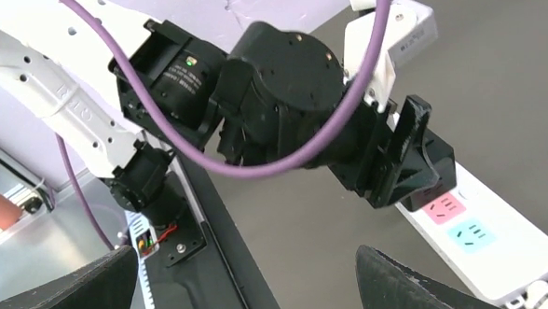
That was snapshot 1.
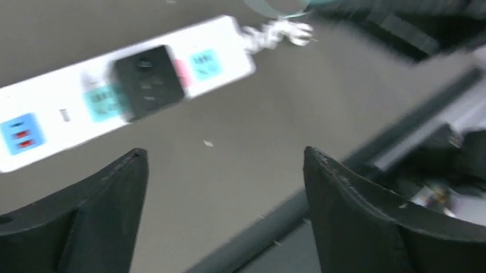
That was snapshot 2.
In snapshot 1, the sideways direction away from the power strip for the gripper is left.
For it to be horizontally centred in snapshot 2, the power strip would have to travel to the right.
